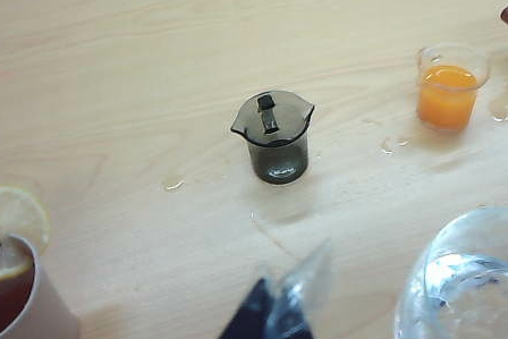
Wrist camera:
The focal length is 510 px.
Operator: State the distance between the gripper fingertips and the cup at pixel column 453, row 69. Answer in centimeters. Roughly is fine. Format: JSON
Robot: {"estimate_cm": 41}
